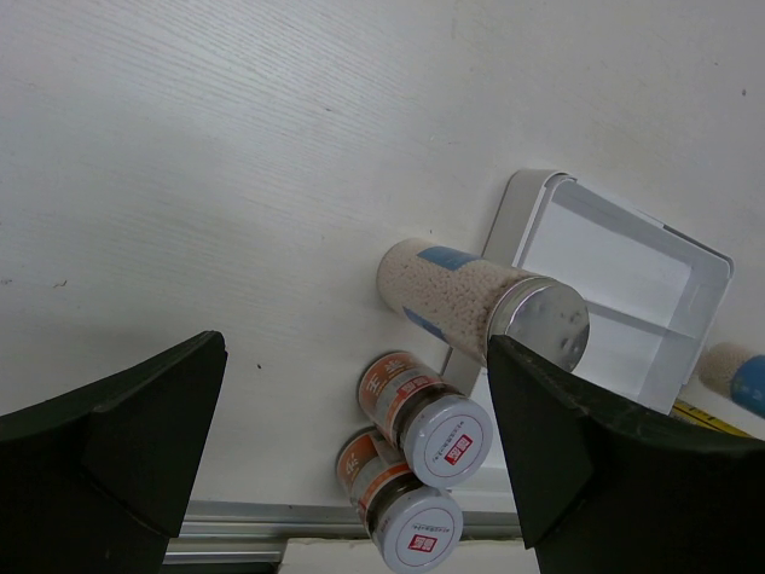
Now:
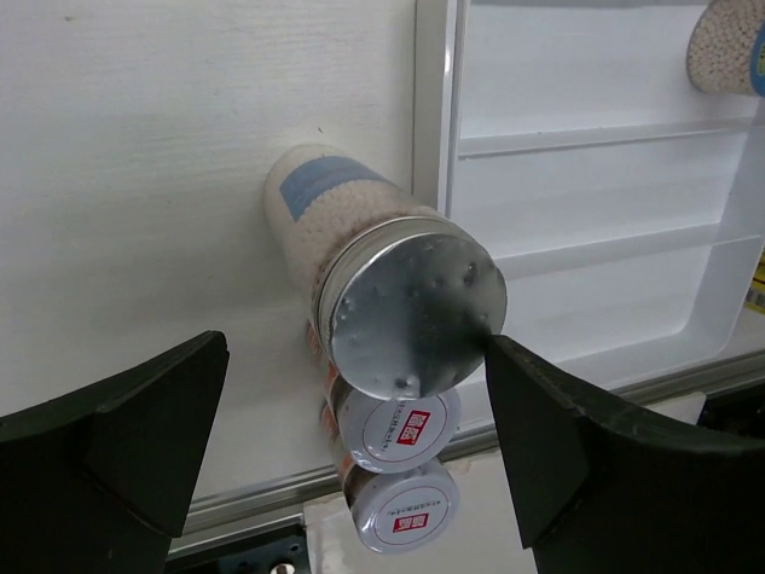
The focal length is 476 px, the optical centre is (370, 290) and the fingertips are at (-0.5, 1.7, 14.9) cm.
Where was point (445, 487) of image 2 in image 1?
[456, 517]
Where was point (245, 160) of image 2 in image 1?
[377, 236]
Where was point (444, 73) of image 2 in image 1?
[526, 226]
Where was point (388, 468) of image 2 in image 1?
[430, 480]
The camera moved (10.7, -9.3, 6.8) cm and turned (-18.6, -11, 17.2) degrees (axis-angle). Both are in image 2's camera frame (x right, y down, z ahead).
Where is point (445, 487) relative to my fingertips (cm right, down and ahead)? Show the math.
Match in image 1: (456, 517)
Lens distortion: small
With the camera's turn undone = (456, 517) rotated by (18.6, 11, -17.2) degrees = (583, 310)
Disparity in y = 310 - 487 = -177 px
Pixels from centre = 310 - 290 = 20 px
Depth = (focal length * move down - pixels from centre * move ahead) / disparity = (476 * (-9.3) - 20 * 6.8) / (-177) = (-4426.8 - 136) / (-177) = -4562.8 / (-177) = 25.8 cm
Right of the camera = (x - centre x) * depth / focal length = (445 - 370) * 25.8 / 476 = 4.1 cm
Down from the camera = (y - centre y) * depth / focal length = (487 - 290) * 25.8 / 476 = 10.7 cm
From the fingertips = (right, down, depth) - fingertips = (4.1, 10.7, 25.8) - (-0.5, 1.7, 14.9) = (4.6, 9.0, 10.9) cm
Is that point where the fingertips would close? no
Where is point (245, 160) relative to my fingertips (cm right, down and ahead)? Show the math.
Match in image 1: (377, 236)
Lens distortion: small
With the camera's turn undone = (377, 236) rotated by (18.6, 11, -17.2) degrees = (431, 52)
Disparity in x = 431 - 245 = 186 px
Pixels from centre = 431 - 370 = 61 px
Depth = (focal length * move right - pixels from centre * move ahead) / disparity = (476 * 10.7 - 61 * 6.8) / 186 = (5093.2 - 414.8) / 186 = 4678.4 / 186 = 25.2 cm
Right of the camera = (x - centre x) * depth / focal length = (245 - 370) * 25.2 / 476 = -6.6 cm
Down from the camera = (y - centre y) * depth / focal length = (160 - 290) * 25.2 / 476 = -6.9 cm
From the fingertips = (right, down, depth) - fingertips = (-6.6, -6.9, 25.2) - (-0.5, 1.7, 14.9) = (-6.1, -8.6, 10.3) cm
Is that point where the fingertips would close? no
